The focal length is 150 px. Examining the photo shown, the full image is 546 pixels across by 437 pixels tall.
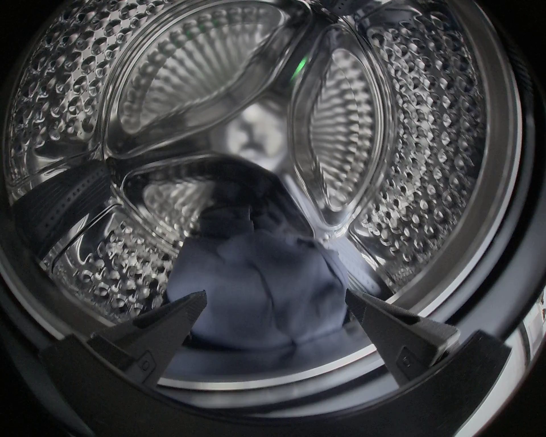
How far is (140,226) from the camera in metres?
0.205

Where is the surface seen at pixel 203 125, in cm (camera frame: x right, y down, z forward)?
(-8.8, -11.8, 15.7)

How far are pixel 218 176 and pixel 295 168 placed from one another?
0.115 metres

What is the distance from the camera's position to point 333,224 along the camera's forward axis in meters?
0.303

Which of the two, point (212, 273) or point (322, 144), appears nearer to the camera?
point (212, 273)

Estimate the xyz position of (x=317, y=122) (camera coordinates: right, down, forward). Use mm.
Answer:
(65, -138, 184)

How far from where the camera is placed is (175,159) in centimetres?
18.4

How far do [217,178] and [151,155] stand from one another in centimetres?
11.1

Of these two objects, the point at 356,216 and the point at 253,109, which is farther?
the point at 356,216

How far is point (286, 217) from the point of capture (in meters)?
0.271

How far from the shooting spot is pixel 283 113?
0.537 feet

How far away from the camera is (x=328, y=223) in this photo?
0.296 metres

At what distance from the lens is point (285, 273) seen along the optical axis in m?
0.132

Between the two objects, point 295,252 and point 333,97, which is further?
point 333,97

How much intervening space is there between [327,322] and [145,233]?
0.296 m

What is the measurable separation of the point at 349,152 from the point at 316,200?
0.375 ft

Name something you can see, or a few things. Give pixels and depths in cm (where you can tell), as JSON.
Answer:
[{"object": "blue garment", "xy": [256, 296], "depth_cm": 12.3}, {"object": "perforated steel drum", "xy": [432, 142]}]

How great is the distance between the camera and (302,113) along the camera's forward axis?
0.546 feet
